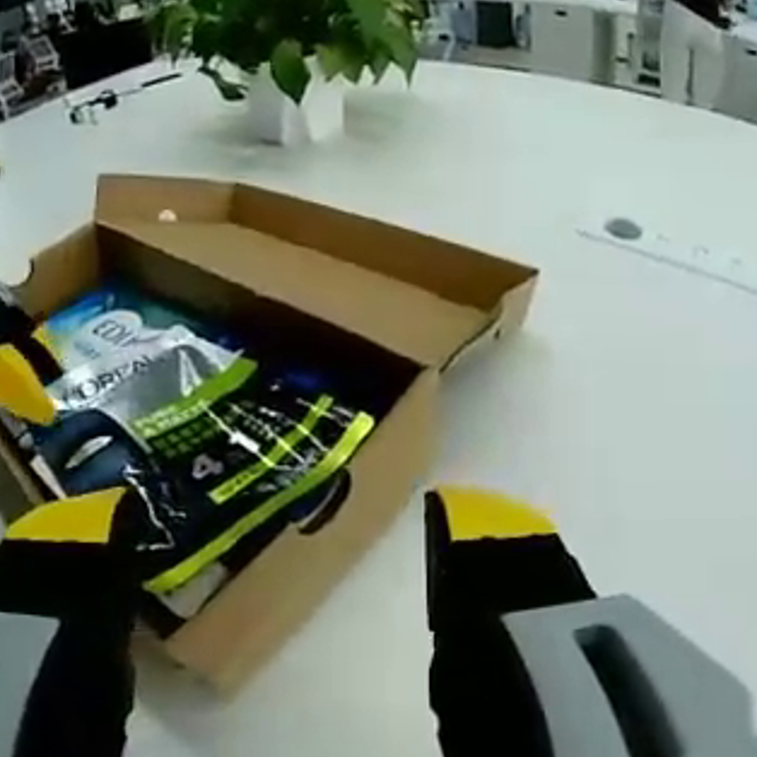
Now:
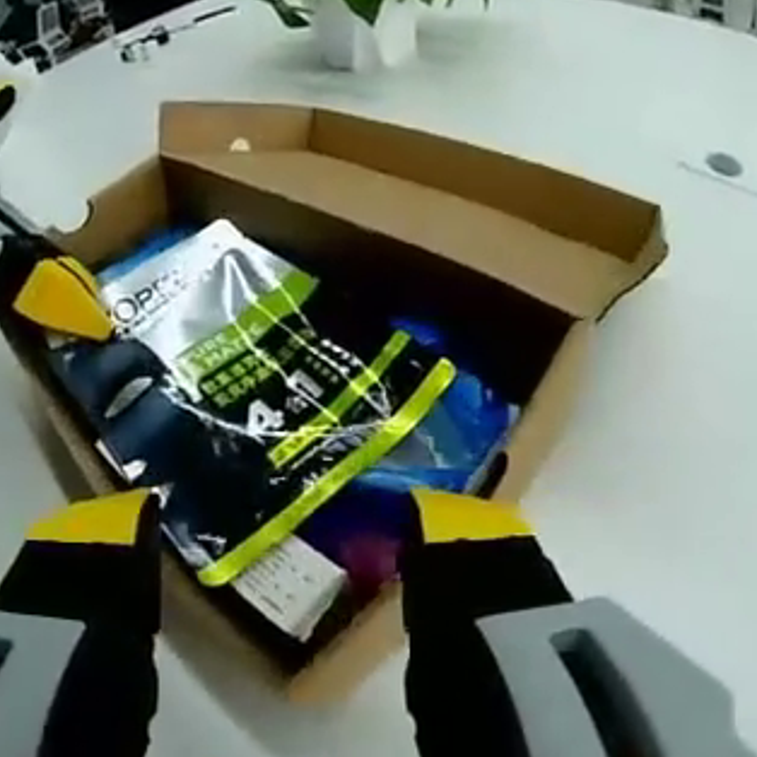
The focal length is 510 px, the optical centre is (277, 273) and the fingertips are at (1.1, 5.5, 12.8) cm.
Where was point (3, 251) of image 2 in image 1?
out of view
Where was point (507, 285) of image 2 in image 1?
[369, 340]
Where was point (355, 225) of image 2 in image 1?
[252, 291]
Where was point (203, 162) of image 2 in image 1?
[132, 231]
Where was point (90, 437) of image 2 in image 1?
[26, 459]
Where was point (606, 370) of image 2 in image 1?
[466, 413]
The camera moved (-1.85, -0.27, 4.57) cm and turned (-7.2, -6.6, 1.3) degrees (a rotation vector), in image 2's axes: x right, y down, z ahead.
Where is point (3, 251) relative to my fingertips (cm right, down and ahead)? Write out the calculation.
In image 1: out of view, so can't triangulate
Depth by eye ≈ 20.8 cm
Right of the camera ≈ -12.5 cm
Down from the camera ≈ -1.0 cm
From the fingertips = (right, down, depth) - fingertips = (-12.5, -1.0, 20.8) - (1.1, 5.5, 12.8) = (-13.6, -6.5, 8.0) cm
Would closing now pinch that exact spot? no
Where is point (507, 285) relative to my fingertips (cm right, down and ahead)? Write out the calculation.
In image 1: (369, 340)
Lens distortion: too large to triangulate
Depth by eye ≈ 17.7 cm
Right of the camera ≈ 8.6 cm
Down from the camera ≈ 0.5 cm
From the fingertips = (right, down, depth) - fingertips = (8.6, 0.5, 17.7) - (1.1, 5.5, 12.8) = (7.5, -5.0, 4.9) cm
Would closing now pinch that exact spot? no
